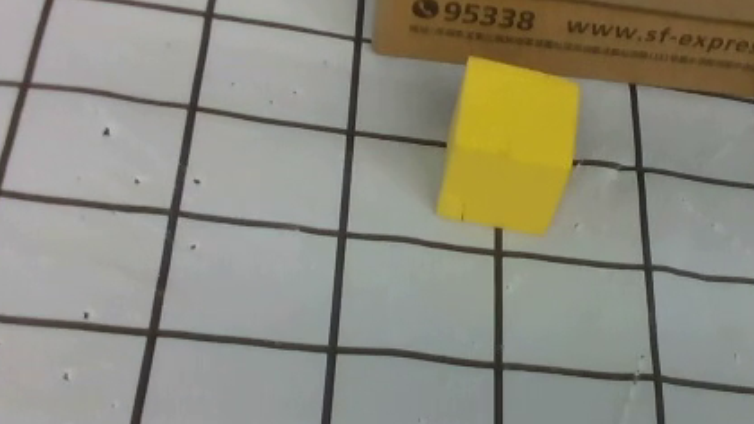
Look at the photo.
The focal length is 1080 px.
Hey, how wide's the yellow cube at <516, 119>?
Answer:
3.6 cm
